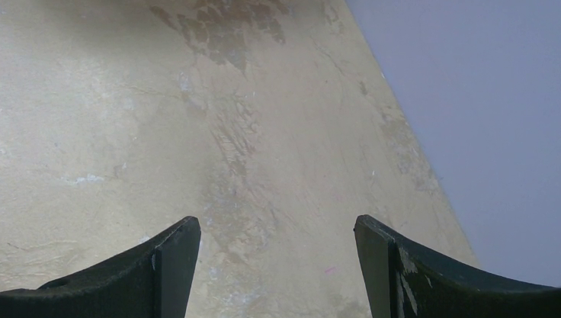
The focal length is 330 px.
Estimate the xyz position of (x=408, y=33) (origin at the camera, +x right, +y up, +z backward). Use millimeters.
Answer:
(197, 192, -508)

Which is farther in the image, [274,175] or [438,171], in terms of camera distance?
[438,171]

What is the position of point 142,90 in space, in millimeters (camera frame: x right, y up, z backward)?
(-131, 65, -317)

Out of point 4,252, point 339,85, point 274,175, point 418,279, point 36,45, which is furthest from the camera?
point 339,85

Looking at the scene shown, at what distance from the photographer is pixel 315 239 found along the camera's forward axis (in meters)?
0.384

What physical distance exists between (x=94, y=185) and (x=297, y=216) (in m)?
0.208

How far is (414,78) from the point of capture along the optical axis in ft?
1.741

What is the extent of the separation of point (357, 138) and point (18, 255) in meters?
0.397

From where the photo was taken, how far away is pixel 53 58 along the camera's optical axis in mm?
281

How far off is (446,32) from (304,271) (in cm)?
38.4

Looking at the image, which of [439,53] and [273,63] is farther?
[439,53]

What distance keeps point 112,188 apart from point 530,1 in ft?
1.637

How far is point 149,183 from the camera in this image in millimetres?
297

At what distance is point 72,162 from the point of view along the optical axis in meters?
0.267

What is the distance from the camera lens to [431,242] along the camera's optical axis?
508 mm

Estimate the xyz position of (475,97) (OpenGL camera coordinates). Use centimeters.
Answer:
(28.2, 8.8, -47.6)

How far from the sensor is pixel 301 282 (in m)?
0.356

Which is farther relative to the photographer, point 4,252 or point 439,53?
point 439,53

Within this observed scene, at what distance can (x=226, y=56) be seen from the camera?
0.385 meters

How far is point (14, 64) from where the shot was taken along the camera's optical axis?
264 mm

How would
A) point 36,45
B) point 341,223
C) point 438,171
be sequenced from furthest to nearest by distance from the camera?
1. point 438,171
2. point 341,223
3. point 36,45

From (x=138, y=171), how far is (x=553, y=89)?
48.9 cm

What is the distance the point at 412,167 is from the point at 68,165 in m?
0.469
